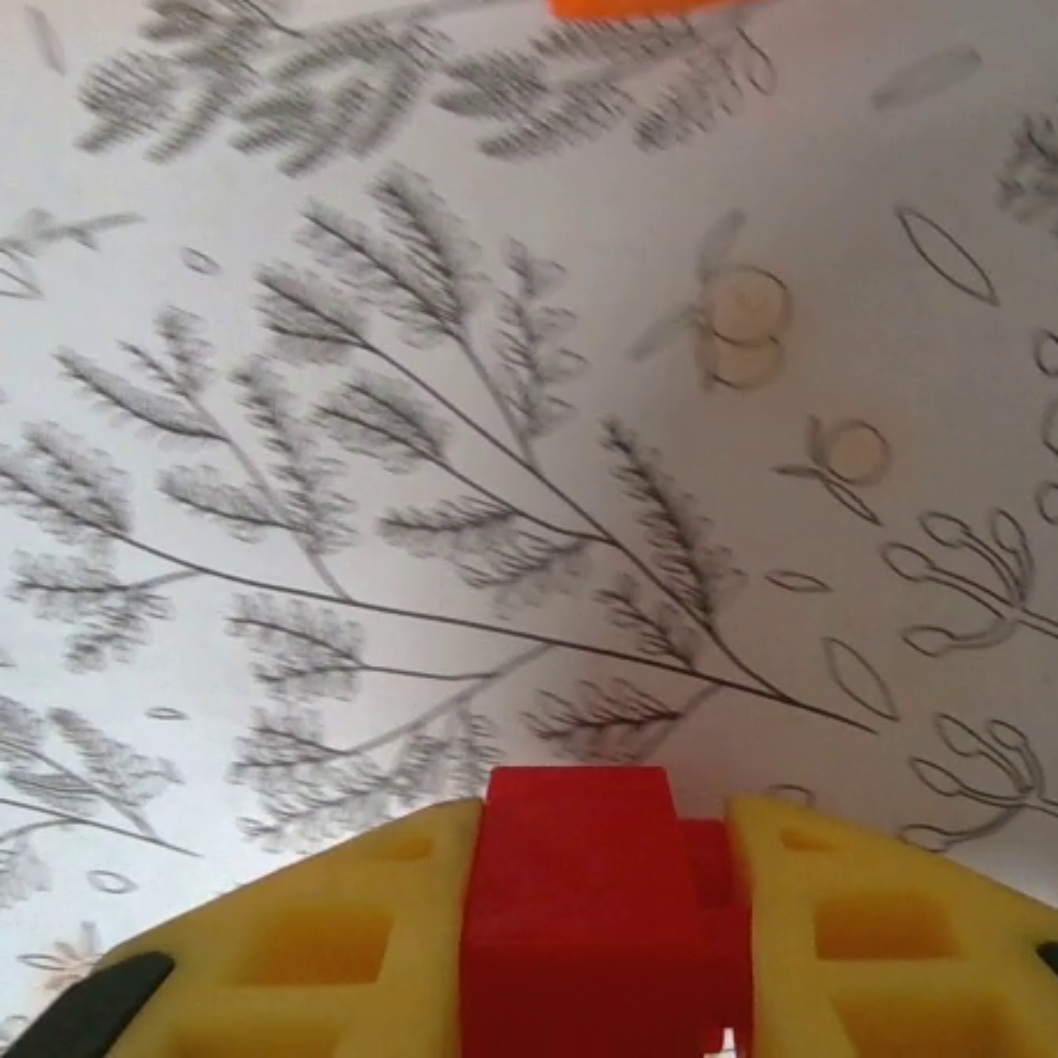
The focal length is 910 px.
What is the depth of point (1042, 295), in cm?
9.5
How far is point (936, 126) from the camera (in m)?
0.095
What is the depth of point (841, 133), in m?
0.097
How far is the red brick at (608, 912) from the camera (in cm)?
7.0
